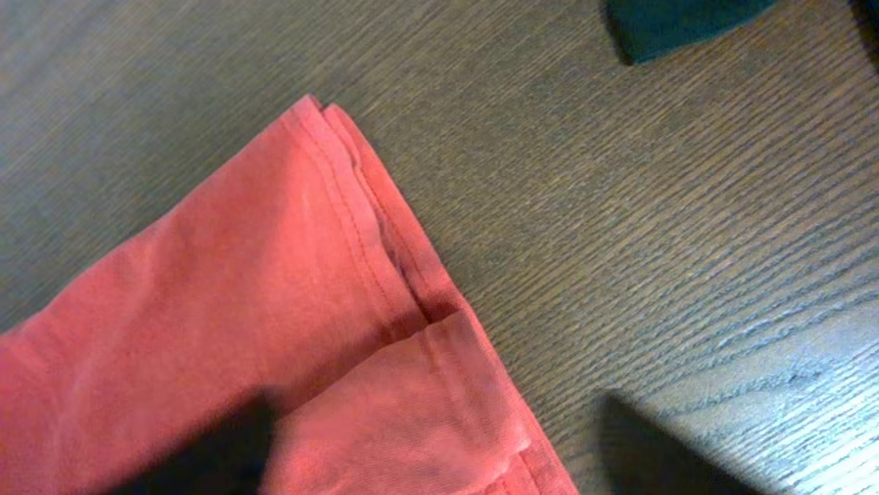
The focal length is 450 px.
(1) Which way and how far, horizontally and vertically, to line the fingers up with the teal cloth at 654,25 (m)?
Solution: 0.078 right / 0.077 up
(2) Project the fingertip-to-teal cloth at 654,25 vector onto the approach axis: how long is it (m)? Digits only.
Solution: 0.106
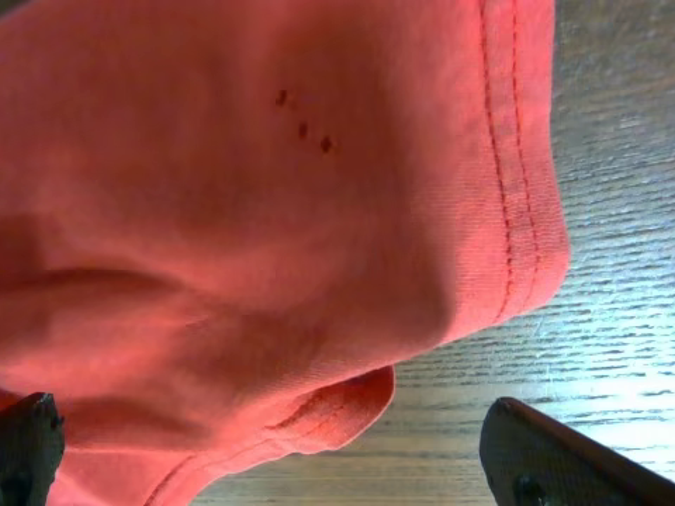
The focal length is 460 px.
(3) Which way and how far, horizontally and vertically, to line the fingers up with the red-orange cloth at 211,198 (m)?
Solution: 0.016 left / 0.034 up
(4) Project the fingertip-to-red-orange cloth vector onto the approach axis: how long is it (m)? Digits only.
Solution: 0.043
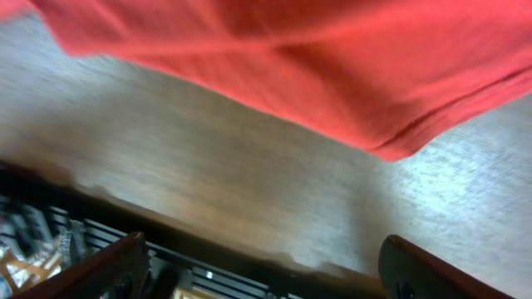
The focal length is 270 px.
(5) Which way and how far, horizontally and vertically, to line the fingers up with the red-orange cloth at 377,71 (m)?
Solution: 0.063 right / 0.048 up
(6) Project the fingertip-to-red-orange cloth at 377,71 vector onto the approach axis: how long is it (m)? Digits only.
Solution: 0.083
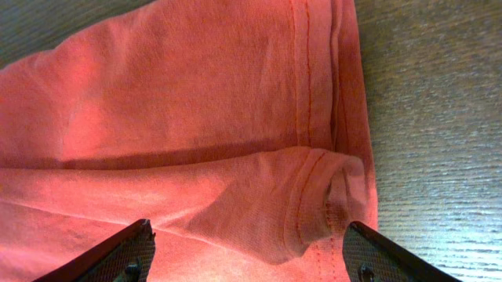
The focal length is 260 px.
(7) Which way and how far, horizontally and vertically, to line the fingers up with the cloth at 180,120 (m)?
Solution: 0.035 left / 0.026 up
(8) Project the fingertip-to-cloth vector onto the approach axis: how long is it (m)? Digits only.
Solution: 0.051
